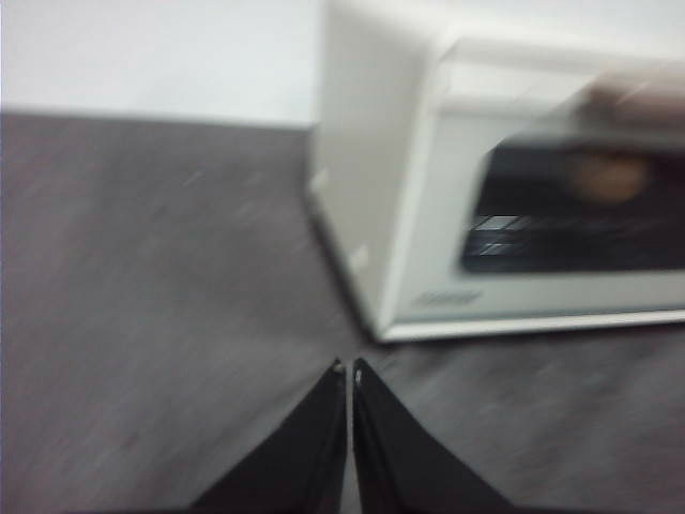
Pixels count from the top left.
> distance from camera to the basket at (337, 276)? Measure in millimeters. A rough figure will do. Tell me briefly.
I can't spot any basket.
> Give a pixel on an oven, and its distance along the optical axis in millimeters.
(503, 182), 253 millimetres
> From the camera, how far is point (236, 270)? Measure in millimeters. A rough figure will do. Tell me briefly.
The depth at point (236, 270) is 384 millimetres.
